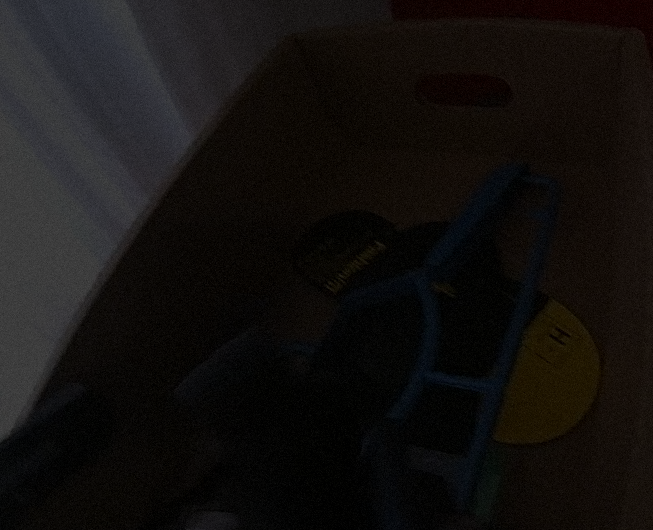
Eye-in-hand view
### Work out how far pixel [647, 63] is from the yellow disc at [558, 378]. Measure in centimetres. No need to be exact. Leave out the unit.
17

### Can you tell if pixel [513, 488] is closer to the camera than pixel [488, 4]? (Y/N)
Y

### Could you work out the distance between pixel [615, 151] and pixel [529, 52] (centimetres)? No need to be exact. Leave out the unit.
8

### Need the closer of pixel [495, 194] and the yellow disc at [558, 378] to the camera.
yellow disc at [558, 378]

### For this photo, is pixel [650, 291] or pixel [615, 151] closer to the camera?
pixel [650, 291]

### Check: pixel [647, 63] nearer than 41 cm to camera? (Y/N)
Y

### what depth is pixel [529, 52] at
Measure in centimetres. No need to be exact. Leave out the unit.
27

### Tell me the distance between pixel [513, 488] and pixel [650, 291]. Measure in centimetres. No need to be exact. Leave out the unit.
12

